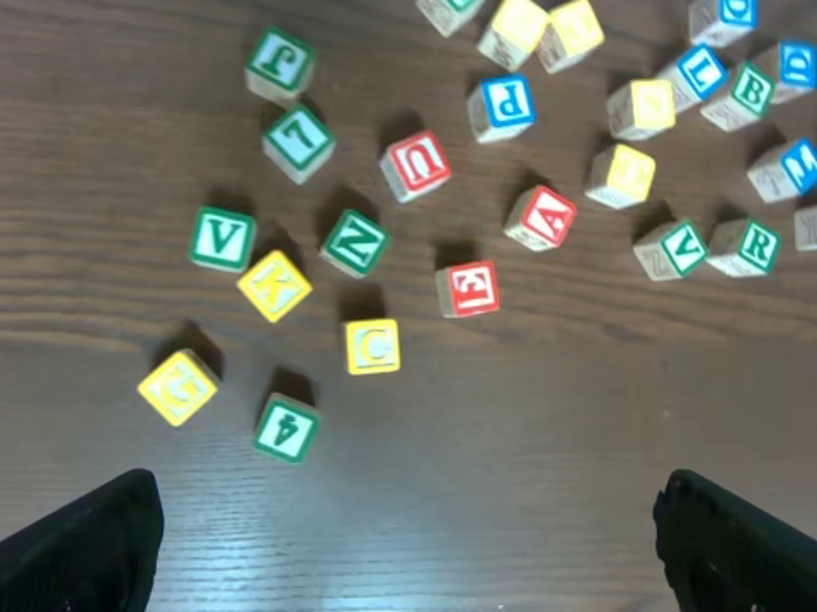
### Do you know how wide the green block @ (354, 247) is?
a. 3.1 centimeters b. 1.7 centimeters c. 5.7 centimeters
a

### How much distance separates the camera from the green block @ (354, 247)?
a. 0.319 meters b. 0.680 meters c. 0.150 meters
a

